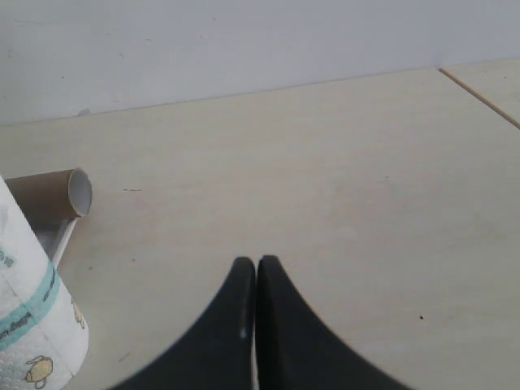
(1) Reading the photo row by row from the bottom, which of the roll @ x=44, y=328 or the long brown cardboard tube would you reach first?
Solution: The roll
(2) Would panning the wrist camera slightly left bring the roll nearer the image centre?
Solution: Yes
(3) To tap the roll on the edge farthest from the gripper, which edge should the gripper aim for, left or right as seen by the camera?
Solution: Left
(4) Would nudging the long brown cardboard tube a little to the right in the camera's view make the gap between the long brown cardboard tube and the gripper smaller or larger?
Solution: Smaller
